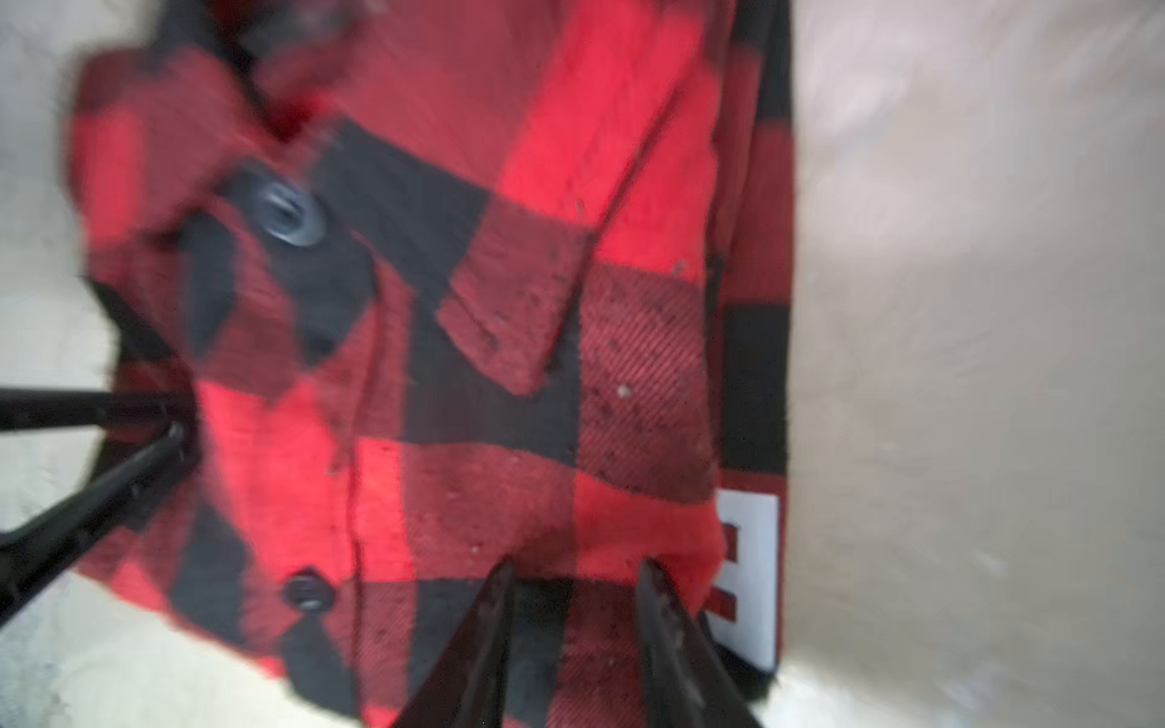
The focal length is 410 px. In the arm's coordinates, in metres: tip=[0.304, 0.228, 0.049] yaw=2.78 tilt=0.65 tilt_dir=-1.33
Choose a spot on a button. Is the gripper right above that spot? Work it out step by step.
Button: at (309, 593)
Where the gripper would land: (577, 585)
Gap right in the image ≈ -0.077 m
Gap up in the image ≈ -0.010 m
Image right, in the arm's axes = (cos(yaw), sin(yaw)) = (cos(2.78), sin(2.78)) = (-0.935, 0.354)
Image up, in the arm's axes = (-sin(yaw), cos(yaw)) = (-0.354, -0.935)
Move = gap right × image right + gap up × image up = -0.077 × (-0.935, 0.354) + (-0.010) × (-0.354, -0.935) = (0.076, -0.018) m
Target = tip + move = (0.304, 0.228) + (0.076, -0.018) = (0.380, 0.210) m
Distance to move = √(0.076² + (-0.018)²) = 0.078 m
Lined up (within 0.02 m)? 0.078 ≥ 0.02, so no
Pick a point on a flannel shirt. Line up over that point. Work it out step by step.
Flannel shirt: at (491, 377)
Where the gripper would land: (577, 585)
Gap right in the image ≈ -0.019 m
Gap up in the image ≈ 0.046 m
Image right, in the arm's axes = (cos(yaw), sin(yaw)) = (cos(2.78), sin(2.78)) = (-0.935, 0.354)
Image up, in the arm's axes = (-sin(yaw), cos(yaw)) = (-0.354, -0.935)
Move = gap right × image right + gap up × image up = -0.019 × (-0.935, 0.354) + 0.046 × (-0.354, -0.935) = (0.001, -0.050) m
Target = tip + move = (0.304, 0.228) + (0.001, -0.050) = (0.305, 0.178) m
Distance to move = √(0.001² + (-0.050)²) = 0.050 m
Lined up before moving (within 0.02 m)? 0.050 ≥ 0.02, so no
